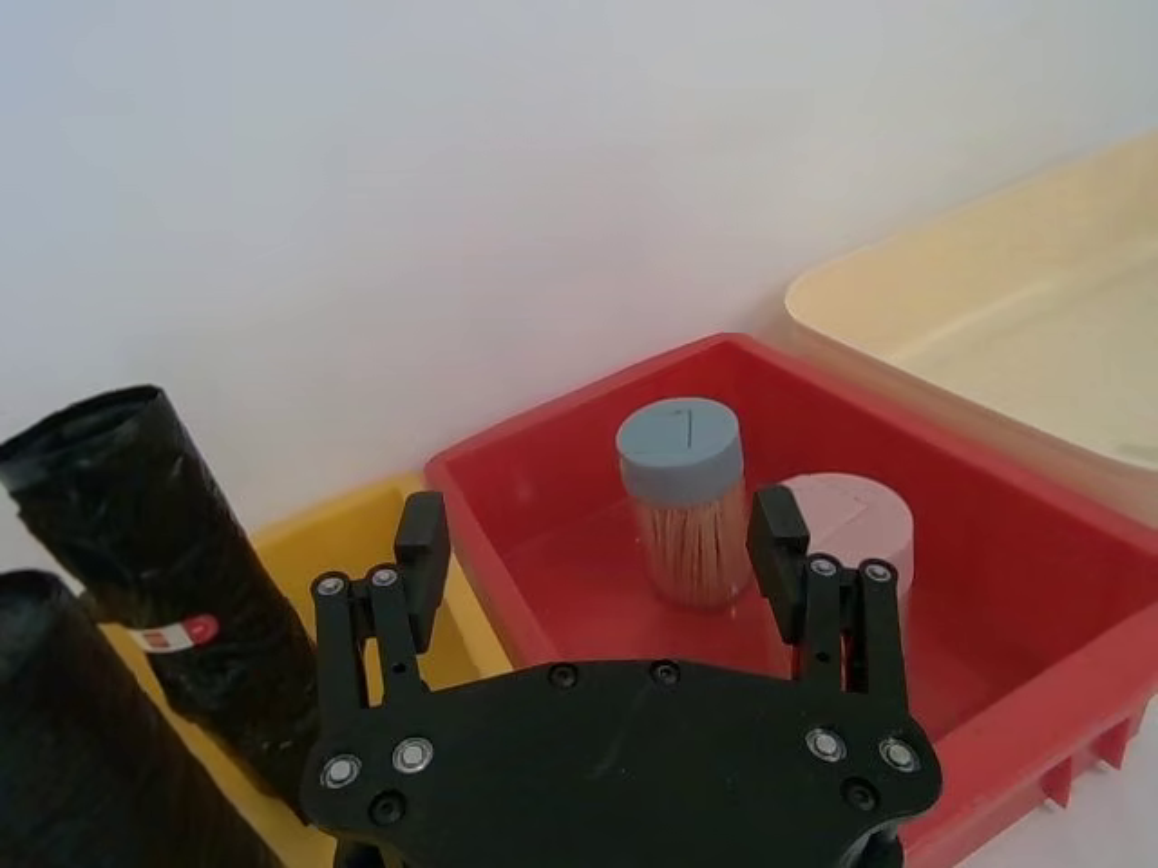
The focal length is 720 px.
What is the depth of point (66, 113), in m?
0.240
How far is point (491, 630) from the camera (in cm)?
23.9
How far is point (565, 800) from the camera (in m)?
0.096
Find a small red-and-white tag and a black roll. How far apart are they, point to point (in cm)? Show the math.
Small red-and-white tag: pixel (183, 630), depth ≈ 22.7 cm
Black roll: pixel (154, 545), depth ≈ 21.3 cm
Difference in the image plane ≈ 3.0 cm
Depth difference = 22.7 − 21.3 = 1.4 cm
Straight-line distance = √(difference in the image plane² + depth difference²) = √(3.0² + 1.4²) = 3.3 cm
